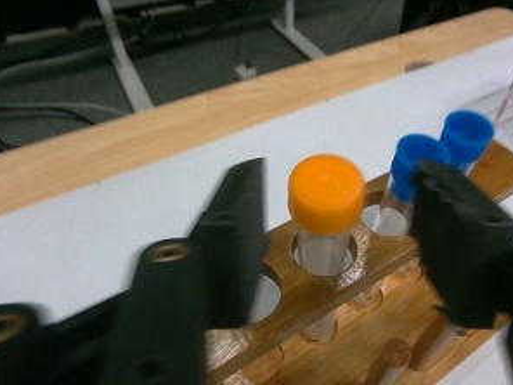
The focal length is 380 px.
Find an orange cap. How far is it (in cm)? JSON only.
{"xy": [326, 179], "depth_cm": 10.1}
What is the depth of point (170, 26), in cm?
182.8
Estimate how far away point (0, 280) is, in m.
0.213
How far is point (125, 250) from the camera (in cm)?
23.0
